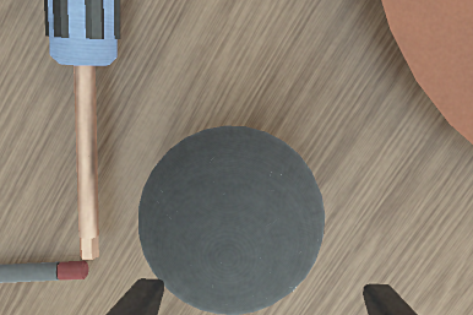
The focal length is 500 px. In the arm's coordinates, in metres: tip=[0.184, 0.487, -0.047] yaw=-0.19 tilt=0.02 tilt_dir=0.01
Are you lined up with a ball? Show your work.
Ball: pixel (230, 220)
Spot straight below the gripper: (260, 234)
Error right in the picture ≈ -0.009 m
Error up in the picture ≈ 0.005 m
Picture right, in the arm's axes = (cos(yaw), sin(yaw)) = (cos(-0.19), sin(-0.19)) = (0.982, -0.189)
Picture up, in the arm's axes = (-sin(yaw), cos(yaw)) = (0.189, 0.982)
Move = error right * picture right + error up * picture up = -0.009 * (0.982, -0.189) + 0.005 * (0.189, 0.982) = (-0.008, 0.007) m
Goal = tip + move = (0.184, 0.487) + (-0.008, 0.007) = (0.176, 0.494) m
Length of the move = sqrt((-0.008)^2 + 0.007^2) = 0.011 m
Lined up (within 0.02 m)? 0.011 < 0.02, so yes
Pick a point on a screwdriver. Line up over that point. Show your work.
Screwdriver: pixel (85, 45)
Spot straight below the gripper: (260, 234)
Error right in the picture ≈ -0.065 m
Error up in the picture ≈ 0.056 m
Picture right, in the arm's axes = (cos(yaw), sin(yaw)) = (cos(-0.19), sin(-0.19)) = (0.982, -0.189)
Picture up, in the arm's axes = (-sin(yaw), cos(yaw)) = (0.189, 0.982)
Move = error right * picture right + error up * picture up = -0.065 * (0.982, -0.189) + 0.056 * (0.189, 0.982) = (-0.053, 0.067) m
Goal = tip + move = (0.184, 0.487) + (-0.053, 0.067) = (0.131, 0.554) m
Length of the move = sqrt((-0.053)^2 + 0.067^2) = 0.085 m
Lined up to begin with (within 0.02 m)? 0.085 >= 0.02, so no
